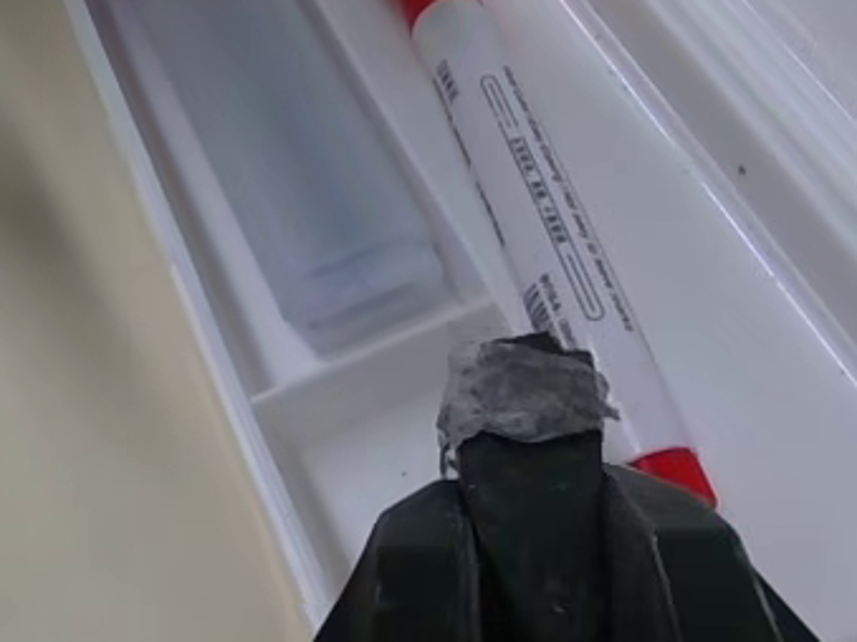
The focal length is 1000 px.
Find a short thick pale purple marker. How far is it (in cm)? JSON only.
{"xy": [249, 109], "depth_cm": 17.2}
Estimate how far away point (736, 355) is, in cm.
15.7
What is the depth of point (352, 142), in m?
0.170
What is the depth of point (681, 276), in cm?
16.3
